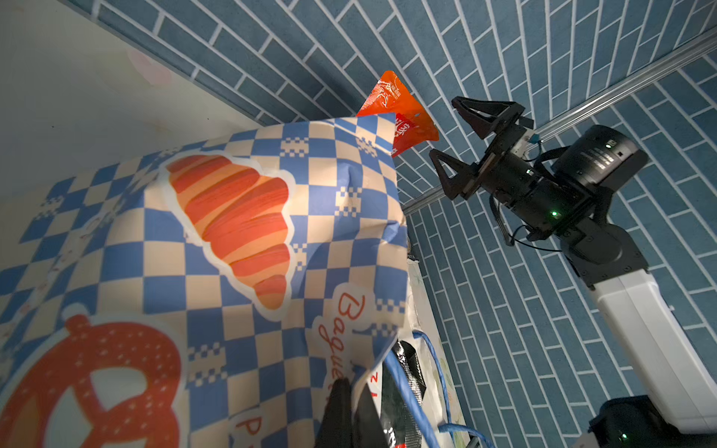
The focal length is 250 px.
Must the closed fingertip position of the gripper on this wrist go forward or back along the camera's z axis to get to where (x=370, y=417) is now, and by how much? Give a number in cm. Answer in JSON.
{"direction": "back", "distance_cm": 2.3}

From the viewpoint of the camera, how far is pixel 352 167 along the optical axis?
5.13 inches

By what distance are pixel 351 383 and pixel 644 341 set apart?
1.236ft

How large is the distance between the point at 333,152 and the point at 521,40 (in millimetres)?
617

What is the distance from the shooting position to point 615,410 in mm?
346

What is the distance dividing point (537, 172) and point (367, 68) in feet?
1.178

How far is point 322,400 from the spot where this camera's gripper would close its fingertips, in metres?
0.017

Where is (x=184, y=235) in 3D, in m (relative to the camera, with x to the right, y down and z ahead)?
(-0.069, -0.001, 0.104)

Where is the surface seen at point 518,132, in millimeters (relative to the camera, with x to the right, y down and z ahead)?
(202, -119, 303)

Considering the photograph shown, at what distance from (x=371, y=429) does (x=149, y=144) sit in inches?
16.14

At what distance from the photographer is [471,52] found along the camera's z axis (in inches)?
20.06

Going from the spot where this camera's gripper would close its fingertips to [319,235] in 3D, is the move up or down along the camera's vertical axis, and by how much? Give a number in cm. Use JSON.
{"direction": "up", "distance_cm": 5.2}

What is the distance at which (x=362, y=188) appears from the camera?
0.419ft

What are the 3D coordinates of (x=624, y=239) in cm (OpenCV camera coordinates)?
(29.4, 0.1, 27.0)

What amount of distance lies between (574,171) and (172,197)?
0.380 metres

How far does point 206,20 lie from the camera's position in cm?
37.5

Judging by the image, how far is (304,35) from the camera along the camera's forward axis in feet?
1.374

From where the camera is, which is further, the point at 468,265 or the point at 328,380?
the point at 468,265

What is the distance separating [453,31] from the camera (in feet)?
1.532

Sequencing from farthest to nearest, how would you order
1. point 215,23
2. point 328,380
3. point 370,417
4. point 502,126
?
point 215,23 → point 502,126 → point 328,380 → point 370,417

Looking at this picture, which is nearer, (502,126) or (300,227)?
(300,227)

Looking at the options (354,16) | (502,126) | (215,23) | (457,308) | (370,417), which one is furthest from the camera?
(457,308)

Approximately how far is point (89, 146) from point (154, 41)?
0.699 feet

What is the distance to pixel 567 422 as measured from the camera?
0.639 meters

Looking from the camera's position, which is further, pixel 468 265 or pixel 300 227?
pixel 468 265

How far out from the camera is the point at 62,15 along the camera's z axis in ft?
1.005

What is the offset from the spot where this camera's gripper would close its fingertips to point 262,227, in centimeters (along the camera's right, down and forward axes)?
(-4.1, -5.5, 2.1)
